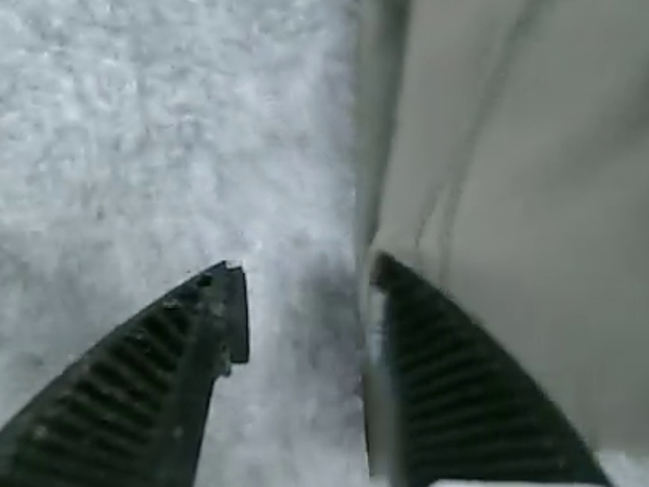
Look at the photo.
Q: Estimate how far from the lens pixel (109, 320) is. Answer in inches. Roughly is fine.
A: Approx. 6 inches.
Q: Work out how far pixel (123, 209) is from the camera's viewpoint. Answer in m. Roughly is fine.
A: Approx. 0.14 meters.
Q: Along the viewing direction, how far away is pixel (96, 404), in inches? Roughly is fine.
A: Approx. 4 inches.
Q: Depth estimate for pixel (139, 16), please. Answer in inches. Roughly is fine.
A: Approx. 5 inches.
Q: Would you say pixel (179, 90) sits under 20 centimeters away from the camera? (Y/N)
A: Y.
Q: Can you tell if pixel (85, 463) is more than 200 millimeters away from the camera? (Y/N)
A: N.
